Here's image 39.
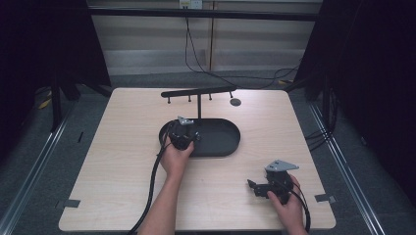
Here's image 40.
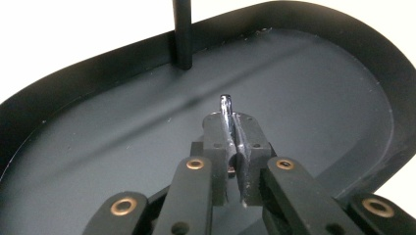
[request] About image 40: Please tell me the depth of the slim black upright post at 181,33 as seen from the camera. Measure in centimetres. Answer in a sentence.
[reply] The photo places the slim black upright post at 181,33 at a depth of 14.7 cm.
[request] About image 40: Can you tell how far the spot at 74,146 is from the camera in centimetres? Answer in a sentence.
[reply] Measured from the camera, the spot at 74,146 is 13.7 cm away.
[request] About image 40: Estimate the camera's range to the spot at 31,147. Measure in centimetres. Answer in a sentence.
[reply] In camera coordinates, the spot at 31,147 has a depth of 13.4 cm.
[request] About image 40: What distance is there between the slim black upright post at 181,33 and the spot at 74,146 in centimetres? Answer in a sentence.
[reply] Measured point to point, the slim black upright post at 181,33 and the spot at 74,146 are 10.3 cm apart.
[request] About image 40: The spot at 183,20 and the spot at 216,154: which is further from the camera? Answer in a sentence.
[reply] Looking at the spot at 183,20 and the spot at 216,154, the one further back is the spot at 183,20.
